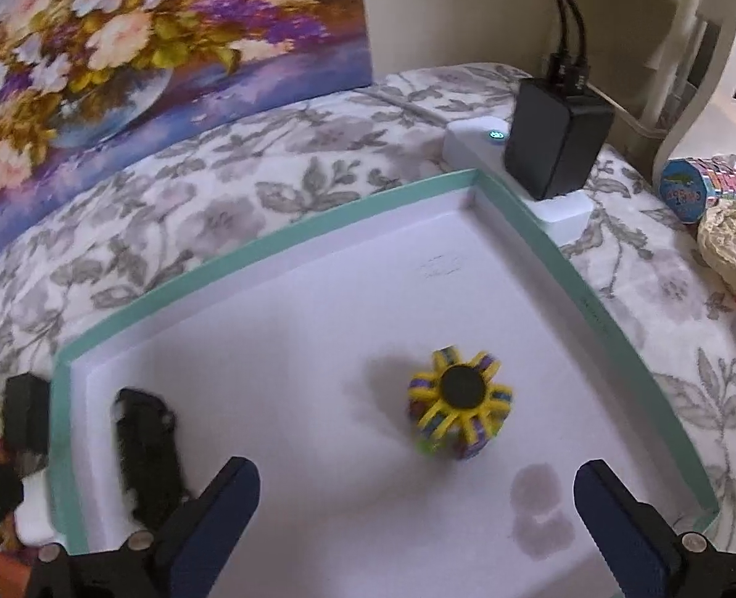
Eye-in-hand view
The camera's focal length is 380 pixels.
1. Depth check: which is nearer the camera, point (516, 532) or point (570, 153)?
Point (516, 532).
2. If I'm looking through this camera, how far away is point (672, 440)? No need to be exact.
~121 mm.
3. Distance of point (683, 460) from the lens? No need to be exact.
~115 mm.
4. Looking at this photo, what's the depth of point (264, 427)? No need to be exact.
~169 mm.
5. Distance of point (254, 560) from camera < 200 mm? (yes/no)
Yes.
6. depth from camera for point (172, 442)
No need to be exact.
~162 mm.
